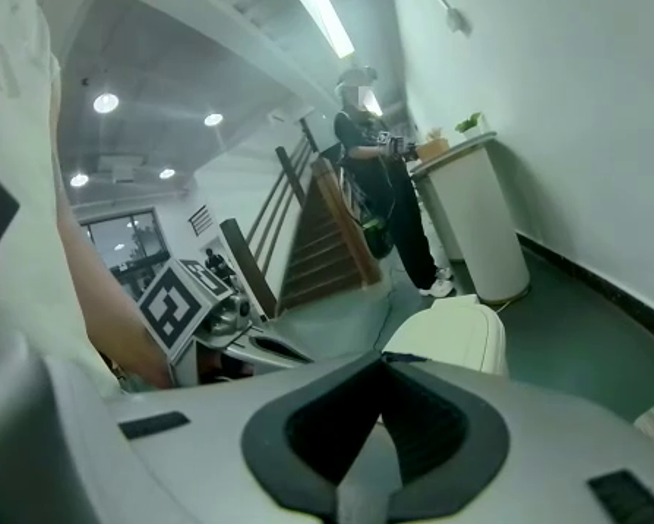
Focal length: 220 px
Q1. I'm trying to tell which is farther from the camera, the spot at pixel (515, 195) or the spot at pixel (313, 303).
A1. The spot at pixel (313, 303)

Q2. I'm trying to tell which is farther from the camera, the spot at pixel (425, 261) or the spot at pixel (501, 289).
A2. The spot at pixel (425, 261)

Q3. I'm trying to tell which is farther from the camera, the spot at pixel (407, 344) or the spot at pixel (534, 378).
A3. The spot at pixel (534, 378)

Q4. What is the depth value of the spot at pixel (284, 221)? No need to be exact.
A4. 375 centimetres

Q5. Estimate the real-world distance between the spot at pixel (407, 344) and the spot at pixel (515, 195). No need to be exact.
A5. 128 centimetres

